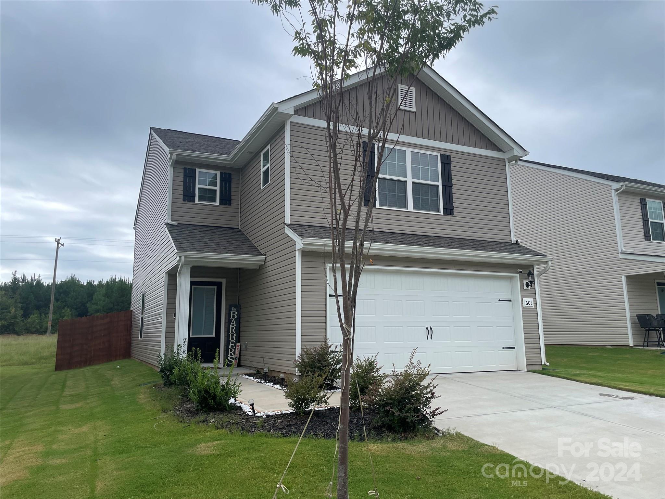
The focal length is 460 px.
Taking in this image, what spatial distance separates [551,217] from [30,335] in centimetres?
4038

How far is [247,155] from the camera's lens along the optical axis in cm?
1211

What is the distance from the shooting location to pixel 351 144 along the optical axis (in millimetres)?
4129

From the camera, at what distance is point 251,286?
1141 cm

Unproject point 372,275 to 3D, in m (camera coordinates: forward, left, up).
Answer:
(9.48, -0.82, -0.54)

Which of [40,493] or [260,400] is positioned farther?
[260,400]

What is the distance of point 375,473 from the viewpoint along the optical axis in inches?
157

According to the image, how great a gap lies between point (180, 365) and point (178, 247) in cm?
283

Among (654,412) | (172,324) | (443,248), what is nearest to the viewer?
(654,412)

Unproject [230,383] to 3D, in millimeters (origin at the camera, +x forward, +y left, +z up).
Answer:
(6957, 1540, -2019)

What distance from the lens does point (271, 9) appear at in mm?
4262

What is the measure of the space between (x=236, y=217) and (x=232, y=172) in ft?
4.34

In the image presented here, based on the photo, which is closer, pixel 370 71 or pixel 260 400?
pixel 260 400

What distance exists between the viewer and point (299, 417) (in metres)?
5.91

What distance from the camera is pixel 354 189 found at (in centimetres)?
902

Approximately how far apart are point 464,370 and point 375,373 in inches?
168

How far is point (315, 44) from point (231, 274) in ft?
30.1

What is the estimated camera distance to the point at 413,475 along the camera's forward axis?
13.0 ft

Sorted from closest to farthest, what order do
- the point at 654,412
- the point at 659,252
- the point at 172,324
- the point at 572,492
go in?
the point at 572,492 → the point at 654,412 → the point at 172,324 → the point at 659,252

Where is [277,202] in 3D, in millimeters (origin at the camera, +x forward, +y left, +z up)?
(10039, 1194, 1018)

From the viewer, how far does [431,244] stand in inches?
396

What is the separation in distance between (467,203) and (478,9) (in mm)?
7510

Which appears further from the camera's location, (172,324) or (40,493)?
(172,324)
